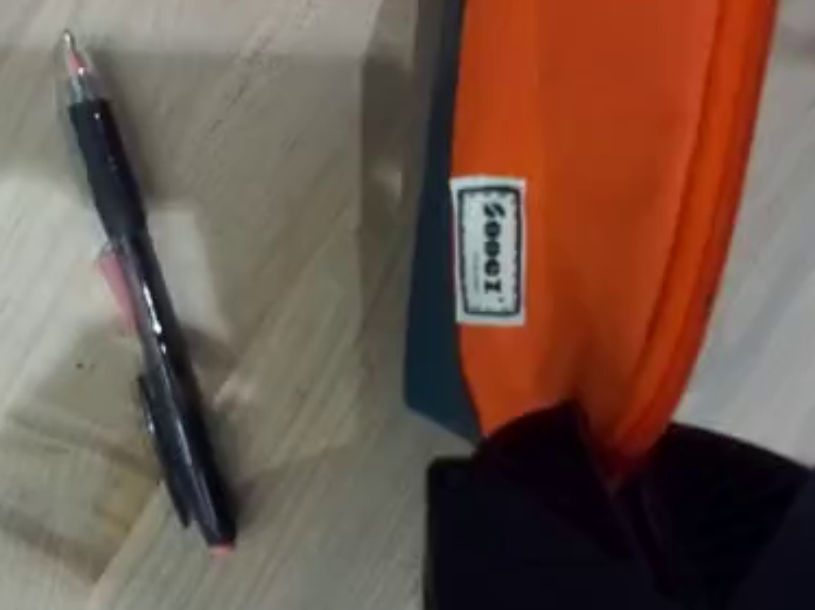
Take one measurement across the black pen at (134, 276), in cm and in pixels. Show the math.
Actual size ≈ 14.6 cm
Edge pixels: (62, 38), (216, 547)
Size in pixels = √((216 − 62)² + (547 − 38)²) = 532 px
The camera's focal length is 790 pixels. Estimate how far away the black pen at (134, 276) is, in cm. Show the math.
Distance from the camera = focal length × actual size ÷ size in pixels = 790 × 14.6 ÷ 532 = 21.7 cm
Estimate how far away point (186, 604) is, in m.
0.245
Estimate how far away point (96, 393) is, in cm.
22.6
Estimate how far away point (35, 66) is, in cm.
20.7
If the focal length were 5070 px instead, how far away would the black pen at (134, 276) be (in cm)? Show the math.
Distance from the camera = focal length × actual size ÷ size in pixels = 5070 × 14.6 ÷ 532 = 139.1 cm
